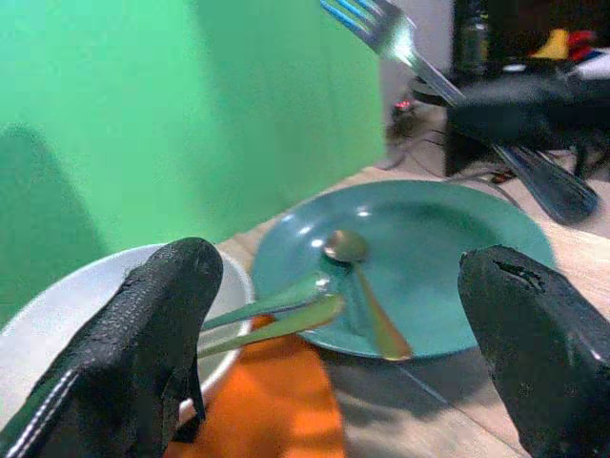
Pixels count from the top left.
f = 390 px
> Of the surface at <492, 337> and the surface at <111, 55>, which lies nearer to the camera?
the surface at <492, 337>
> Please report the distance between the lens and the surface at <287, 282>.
about 30.9cm
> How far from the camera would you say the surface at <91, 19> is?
about 28.9cm
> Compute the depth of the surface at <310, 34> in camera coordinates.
about 39.9cm
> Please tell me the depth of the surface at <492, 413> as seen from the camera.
about 21.5cm
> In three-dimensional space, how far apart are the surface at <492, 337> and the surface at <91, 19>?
about 33.9cm
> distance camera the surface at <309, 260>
about 34.5cm
